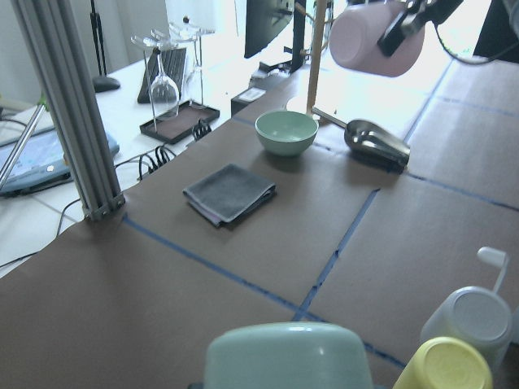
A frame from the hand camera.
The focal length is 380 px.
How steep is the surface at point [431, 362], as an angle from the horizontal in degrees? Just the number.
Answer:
5
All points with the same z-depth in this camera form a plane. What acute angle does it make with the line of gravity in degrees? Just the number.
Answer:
39
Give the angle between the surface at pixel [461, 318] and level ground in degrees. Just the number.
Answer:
13
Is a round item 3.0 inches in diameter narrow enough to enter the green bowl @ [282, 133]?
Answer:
yes
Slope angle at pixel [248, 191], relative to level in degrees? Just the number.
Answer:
3
